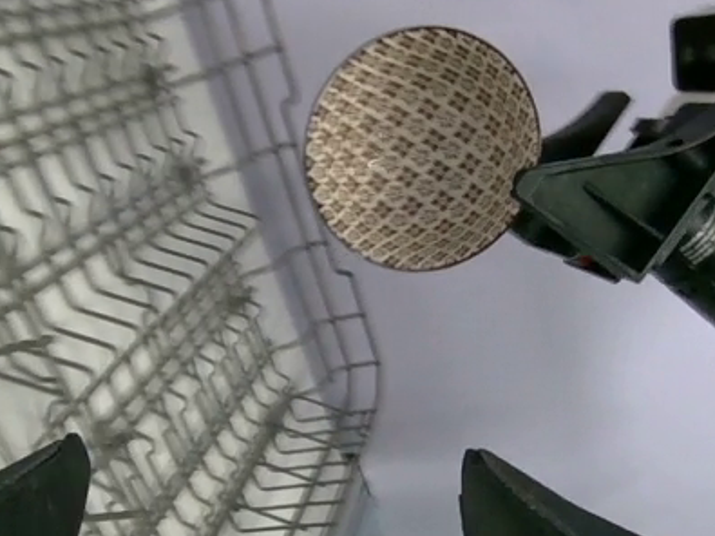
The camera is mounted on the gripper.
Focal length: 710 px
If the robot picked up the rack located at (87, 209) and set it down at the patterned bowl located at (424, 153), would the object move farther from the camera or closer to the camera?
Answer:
Closer
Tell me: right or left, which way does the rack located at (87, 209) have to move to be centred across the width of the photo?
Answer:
Right
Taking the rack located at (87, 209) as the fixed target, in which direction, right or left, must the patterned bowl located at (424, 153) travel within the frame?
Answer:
Left
